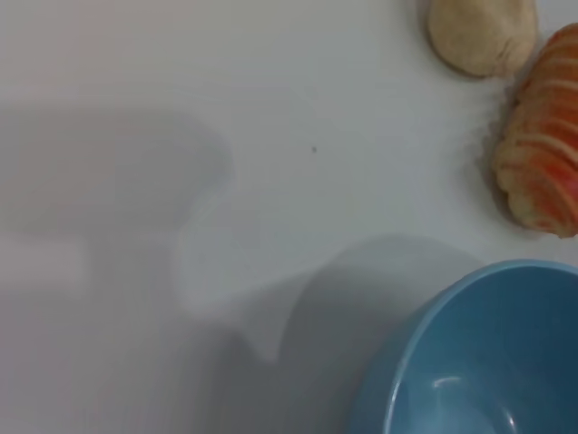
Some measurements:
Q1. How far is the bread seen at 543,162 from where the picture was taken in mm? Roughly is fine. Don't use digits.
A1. Two hundred seventy-eight millimetres.

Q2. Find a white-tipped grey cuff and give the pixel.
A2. Not in frame.

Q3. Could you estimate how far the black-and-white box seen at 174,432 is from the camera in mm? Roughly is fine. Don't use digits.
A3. Not in this picture.

